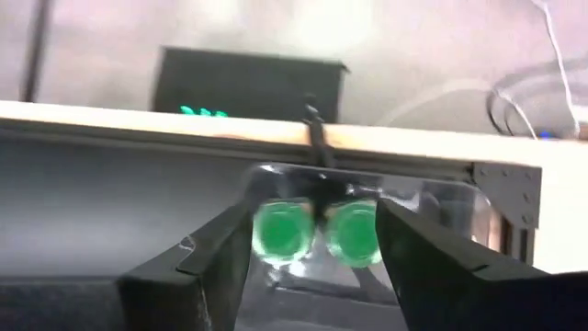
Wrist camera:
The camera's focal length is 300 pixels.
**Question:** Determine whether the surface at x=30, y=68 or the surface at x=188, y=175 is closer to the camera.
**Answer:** The surface at x=188, y=175.

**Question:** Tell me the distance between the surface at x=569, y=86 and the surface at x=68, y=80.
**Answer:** 198.3 cm.

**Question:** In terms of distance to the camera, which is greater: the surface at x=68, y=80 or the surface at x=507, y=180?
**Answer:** The surface at x=68, y=80.

